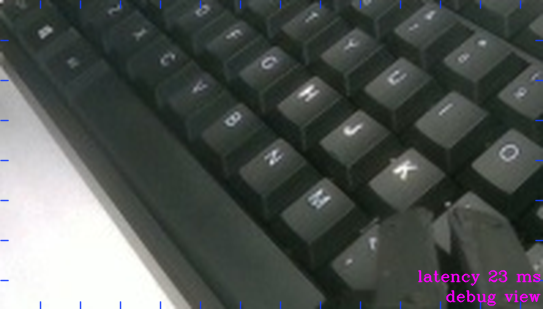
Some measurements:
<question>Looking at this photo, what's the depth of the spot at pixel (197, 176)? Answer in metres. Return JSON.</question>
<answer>{"answer_m": 0.158}</answer>
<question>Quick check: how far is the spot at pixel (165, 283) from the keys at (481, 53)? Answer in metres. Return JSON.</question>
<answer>{"answer_m": 0.102}</answer>
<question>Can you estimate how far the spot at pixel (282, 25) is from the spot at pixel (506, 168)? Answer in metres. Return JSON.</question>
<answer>{"answer_m": 0.088}</answer>
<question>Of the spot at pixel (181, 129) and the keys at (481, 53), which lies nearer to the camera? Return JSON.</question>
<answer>{"answer": "keys at (481, 53)"}</answer>
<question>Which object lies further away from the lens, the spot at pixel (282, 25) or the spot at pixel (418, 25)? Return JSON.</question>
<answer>{"answer": "spot at pixel (282, 25)"}</answer>
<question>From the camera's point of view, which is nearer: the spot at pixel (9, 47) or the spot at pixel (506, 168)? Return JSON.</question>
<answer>{"answer": "spot at pixel (506, 168)"}</answer>
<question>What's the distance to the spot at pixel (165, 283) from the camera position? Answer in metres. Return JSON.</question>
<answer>{"answer_m": 0.164}</answer>
